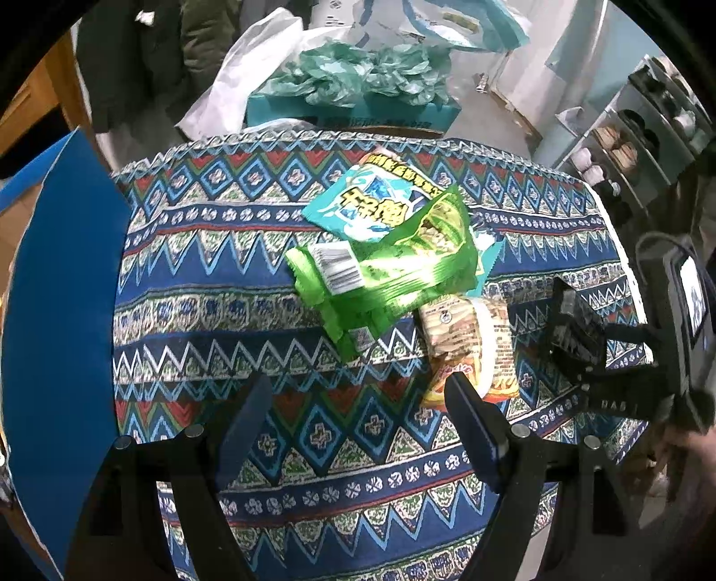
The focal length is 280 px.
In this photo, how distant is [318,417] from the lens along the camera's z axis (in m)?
0.164

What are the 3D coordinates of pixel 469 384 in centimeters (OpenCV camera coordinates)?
(4.4, 3.3, 9.8)

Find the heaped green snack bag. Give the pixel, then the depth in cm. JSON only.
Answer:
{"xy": [385, 273], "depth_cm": 15.4}

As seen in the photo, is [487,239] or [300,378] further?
[487,239]

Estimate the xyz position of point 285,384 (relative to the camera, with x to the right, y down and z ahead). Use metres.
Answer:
(-0.045, 0.053, 0.167)

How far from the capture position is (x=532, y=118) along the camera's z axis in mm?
1111

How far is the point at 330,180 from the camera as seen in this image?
231 mm

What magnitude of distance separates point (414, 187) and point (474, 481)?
240mm

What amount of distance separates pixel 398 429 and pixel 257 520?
114 mm

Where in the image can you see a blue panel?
[58, 313]

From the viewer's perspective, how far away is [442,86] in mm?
312

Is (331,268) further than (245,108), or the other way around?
(245,108)

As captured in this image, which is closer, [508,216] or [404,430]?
[404,430]

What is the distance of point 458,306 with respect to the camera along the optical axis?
179mm

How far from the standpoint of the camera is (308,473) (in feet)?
0.482

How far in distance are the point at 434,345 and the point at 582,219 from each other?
333mm

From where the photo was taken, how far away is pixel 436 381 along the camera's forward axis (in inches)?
6.47

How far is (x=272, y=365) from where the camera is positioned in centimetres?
16.8

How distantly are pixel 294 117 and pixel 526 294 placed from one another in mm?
368
